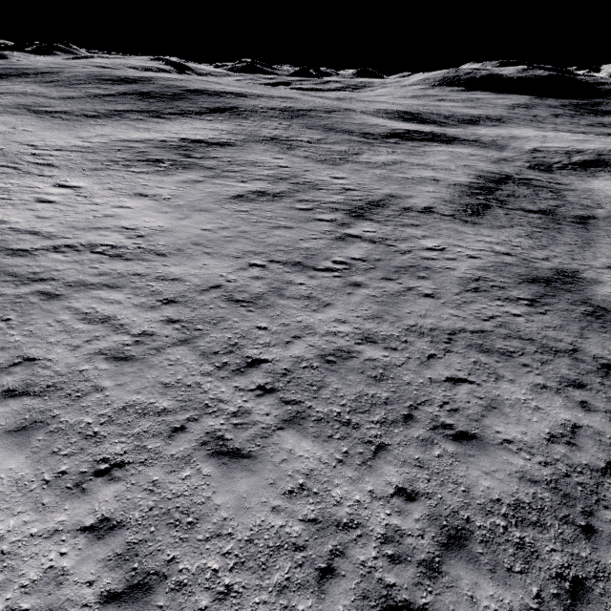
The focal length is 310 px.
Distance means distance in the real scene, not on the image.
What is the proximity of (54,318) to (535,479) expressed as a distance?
1379 cm

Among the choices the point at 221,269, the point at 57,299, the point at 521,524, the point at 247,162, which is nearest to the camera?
the point at 521,524

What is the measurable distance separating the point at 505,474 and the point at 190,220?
17372mm

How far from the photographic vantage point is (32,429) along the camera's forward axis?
6531 millimetres

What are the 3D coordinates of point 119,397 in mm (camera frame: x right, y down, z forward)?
(-4542, 2253, 7473)

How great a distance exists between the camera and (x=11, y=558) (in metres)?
4.86

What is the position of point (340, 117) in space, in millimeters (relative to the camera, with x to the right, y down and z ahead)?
(5824, -31356, 51062)

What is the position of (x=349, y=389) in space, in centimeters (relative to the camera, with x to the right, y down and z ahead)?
(127, 241, 872)

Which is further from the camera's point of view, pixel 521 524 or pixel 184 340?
pixel 184 340

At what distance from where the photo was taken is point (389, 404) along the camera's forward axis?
8508 millimetres

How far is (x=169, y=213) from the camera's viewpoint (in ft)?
57.8

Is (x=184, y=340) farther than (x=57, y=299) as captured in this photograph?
No

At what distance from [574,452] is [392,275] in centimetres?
875

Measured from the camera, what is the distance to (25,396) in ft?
23.2

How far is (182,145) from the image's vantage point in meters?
32.2

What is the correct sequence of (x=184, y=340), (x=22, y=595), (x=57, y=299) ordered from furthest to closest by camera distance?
(x=57, y=299) → (x=184, y=340) → (x=22, y=595)

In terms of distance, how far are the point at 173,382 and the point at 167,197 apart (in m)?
15.7

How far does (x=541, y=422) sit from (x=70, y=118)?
53591 millimetres

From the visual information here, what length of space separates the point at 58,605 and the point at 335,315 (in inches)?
369

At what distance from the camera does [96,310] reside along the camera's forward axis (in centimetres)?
989

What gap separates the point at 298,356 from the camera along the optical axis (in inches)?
374

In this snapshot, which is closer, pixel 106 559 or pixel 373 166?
pixel 106 559

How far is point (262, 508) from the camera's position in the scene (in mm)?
6039
